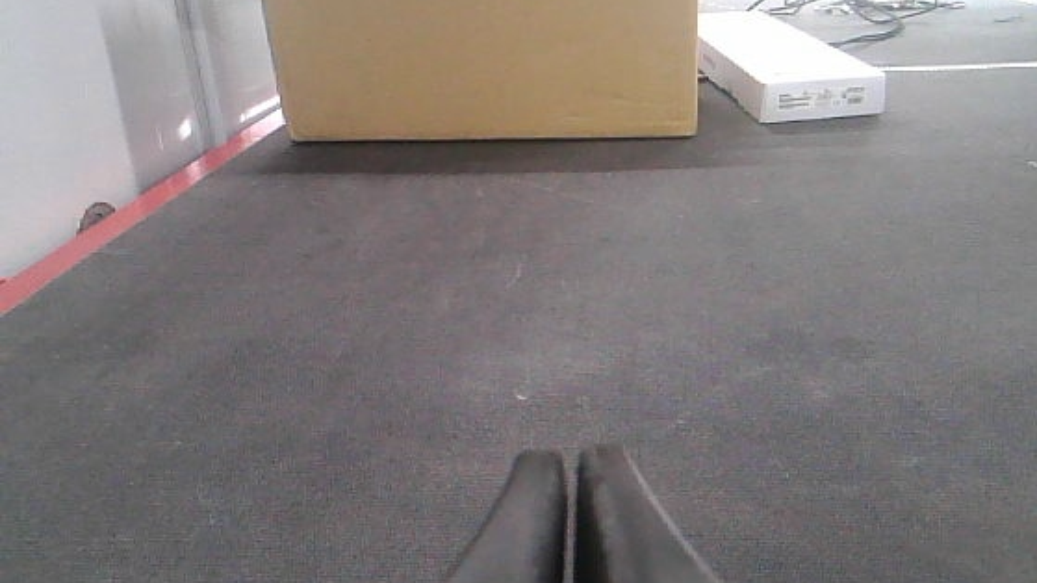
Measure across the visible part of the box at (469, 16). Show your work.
True size ≈ 44.5 cm
Edges: (267, 23), (693, 10)
Size in the image = √((693 - 267)² + (23 - 10)²) = 426 px
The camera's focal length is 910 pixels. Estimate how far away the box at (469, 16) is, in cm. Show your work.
Depth = focal length · true size / size in the image = 910 · 44.5 / 426 = 95.1 cm
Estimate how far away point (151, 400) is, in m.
0.513
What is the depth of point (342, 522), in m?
0.402
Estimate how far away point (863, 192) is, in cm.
78.4
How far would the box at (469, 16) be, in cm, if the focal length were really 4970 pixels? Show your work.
Depth = focal length · true size / size in the image = 4970 · 44.5 / 426 = 519.2 cm
